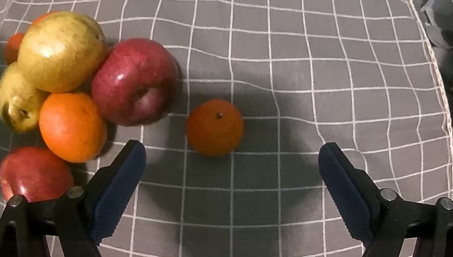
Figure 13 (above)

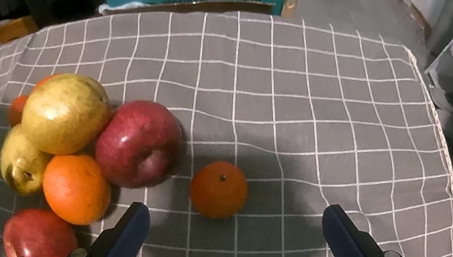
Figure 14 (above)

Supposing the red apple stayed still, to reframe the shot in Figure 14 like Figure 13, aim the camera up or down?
down
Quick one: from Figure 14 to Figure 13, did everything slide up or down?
up
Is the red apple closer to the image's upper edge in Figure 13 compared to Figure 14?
yes
